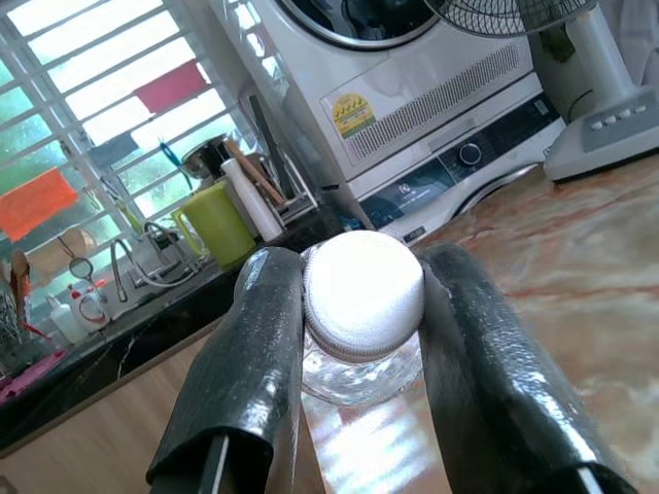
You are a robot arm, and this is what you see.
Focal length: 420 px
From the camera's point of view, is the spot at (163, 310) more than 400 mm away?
yes
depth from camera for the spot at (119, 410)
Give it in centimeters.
100.2 cm from the camera.
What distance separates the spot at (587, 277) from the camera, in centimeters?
37.4 cm.
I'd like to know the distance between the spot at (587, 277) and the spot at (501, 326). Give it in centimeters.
It's about 36.8 cm.
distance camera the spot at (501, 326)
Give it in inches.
Maybe 2.6 in.
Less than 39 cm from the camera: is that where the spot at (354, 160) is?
no
